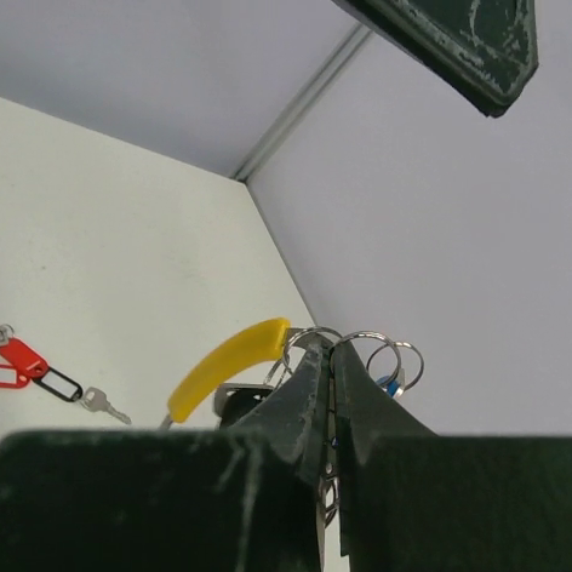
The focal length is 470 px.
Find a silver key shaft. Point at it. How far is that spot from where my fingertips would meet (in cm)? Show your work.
Where the fingertips would meet: pixel (332, 350), depth ≈ 14.9 cm
Silver key shaft: pixel (95, 400), depth ≈ 45.4 cm
Ahead = object depth − fingertip depth = 45.4 − 14.9 = 30.5 cm
Right of the fingertips ≈ -23.3 cm
Down from the fingertips ≈ 8.5 cm
Total distance = √(ahead² + right² + down²) = √(30.5² + (-23.3)² + 8.5²) = 39.3 cm
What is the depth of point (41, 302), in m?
0.480
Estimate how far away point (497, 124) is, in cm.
68.8
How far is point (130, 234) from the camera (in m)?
0.634
